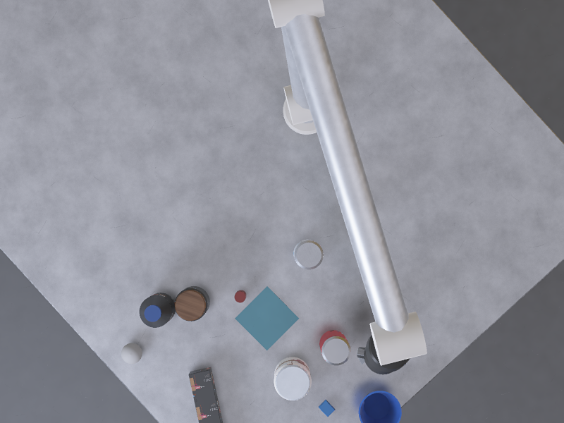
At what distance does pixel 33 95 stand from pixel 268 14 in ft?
1.57

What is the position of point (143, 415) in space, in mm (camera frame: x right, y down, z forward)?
(-340, 501, 2950)

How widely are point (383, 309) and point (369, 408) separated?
1.600 feet

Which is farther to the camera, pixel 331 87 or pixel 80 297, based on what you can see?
pixel 80 297

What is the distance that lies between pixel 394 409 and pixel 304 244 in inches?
14.49

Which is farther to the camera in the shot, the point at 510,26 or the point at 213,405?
the point at 510,26

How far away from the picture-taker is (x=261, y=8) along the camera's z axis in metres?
2.31

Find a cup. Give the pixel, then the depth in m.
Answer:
(380, 408), 2.297 m

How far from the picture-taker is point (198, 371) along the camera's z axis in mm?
2263

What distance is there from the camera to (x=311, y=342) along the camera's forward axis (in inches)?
90.66

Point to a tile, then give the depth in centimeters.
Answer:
(266, 318), 230.1 centimeters

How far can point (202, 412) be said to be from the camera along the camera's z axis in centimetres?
225.5

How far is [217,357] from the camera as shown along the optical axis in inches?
90.65

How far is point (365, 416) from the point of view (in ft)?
7.47

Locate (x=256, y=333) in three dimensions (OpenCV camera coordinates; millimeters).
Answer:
(-48, 234, 2300)

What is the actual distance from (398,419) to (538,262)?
15.98 inches

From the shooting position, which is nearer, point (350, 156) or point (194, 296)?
point (350, 156)

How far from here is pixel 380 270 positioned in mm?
1847

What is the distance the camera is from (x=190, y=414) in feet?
7.55
